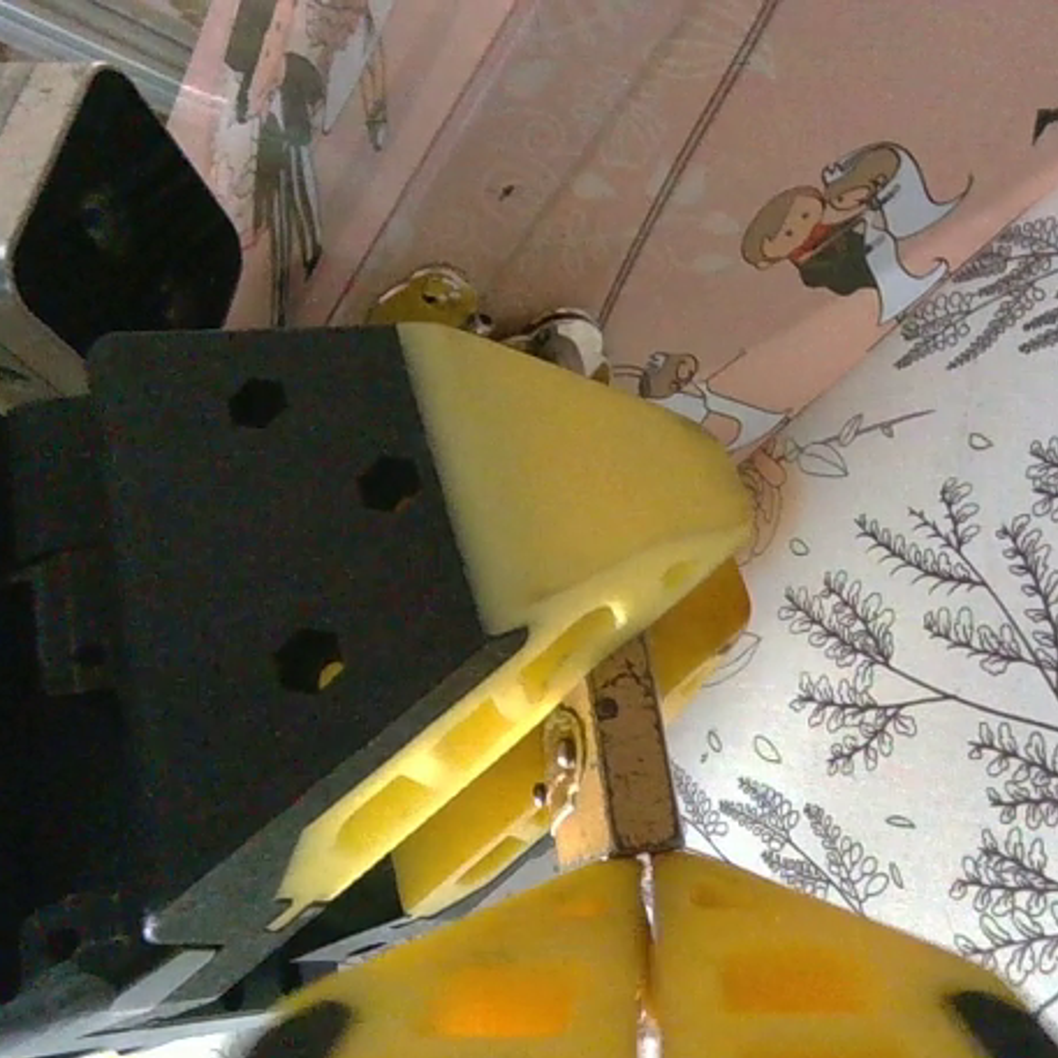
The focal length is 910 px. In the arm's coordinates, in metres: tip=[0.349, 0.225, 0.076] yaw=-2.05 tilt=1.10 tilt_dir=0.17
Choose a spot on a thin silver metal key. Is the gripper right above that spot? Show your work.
Thin silver metal key: pixel (563, 760)
Spot straight below the gripper: (963, 888)
Gap right in the image ≈ -0.008 m
Gap up in the image ≈ 0.015 m
Image right, in the arm's axes = (cos(yaw), sin(yaw)) = (cos(-2.05), sin(-2.05)) = (-0.461, -0.887)
Image up, in the arm's axes = (-sin(yaw), cos(yaw)) = (0.887, -0.461)
Move = gap right · image right + gap up · image up = -0.008 · (-0.461, -0.887) + 0.015 · (0.887, -0.461) = (0.017, 0.000) m
New position = tip + move = (0.349, 0.225) + (0.017, 0.000) = (0.366, 0.225) m
Length of the move = √(0.017² + 0.000²) = 0.017 m
Lined up (within 0.02 m)? 0.017 < 0.02, so yes
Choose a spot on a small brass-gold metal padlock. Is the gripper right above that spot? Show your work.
Small brass-gold metal padlock: pixel (630, 776)
Spot straight below the gripper: (963, 888)
Gap right in the image ≈ 0.002 m
Gap up in the image ≈ 0.013 m
Image right, in the arm's axes = (cos(yaw), sin(yaw)) = (cos(-2.05), sin(-2.05)) = (-0.461, -0.887)
Image up, in the arm's axes = (-sin(yaw), cos(yaw)) = (0.887, -0.461)
Move = gap right · image right + gap up · image up = 0.002 · (-0.461, -0.887) + 0.013 · (0.887, -0.461) = (0.011, -0.008) m
New position = tip + move = (0.349, 0.225) + (0.011, -0.008) = (0.360, 0.217) m
Length of the move = √(0.011² + (-0.008)²) = 0.014 m
Lined up (within 0.02 m)? 0.014 < 0.02, so yes
